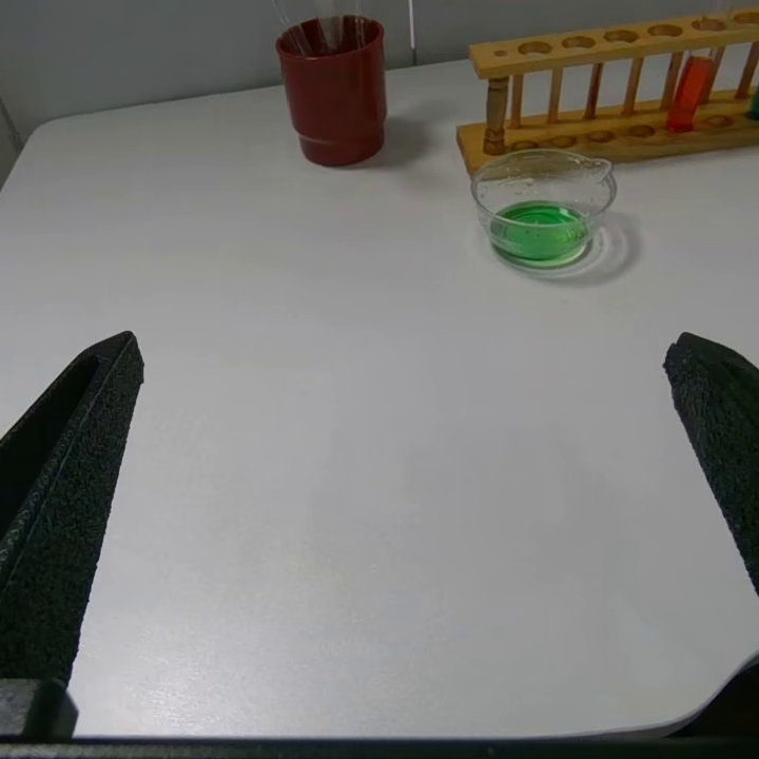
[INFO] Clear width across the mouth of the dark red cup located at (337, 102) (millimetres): 71
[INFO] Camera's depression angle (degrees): 47
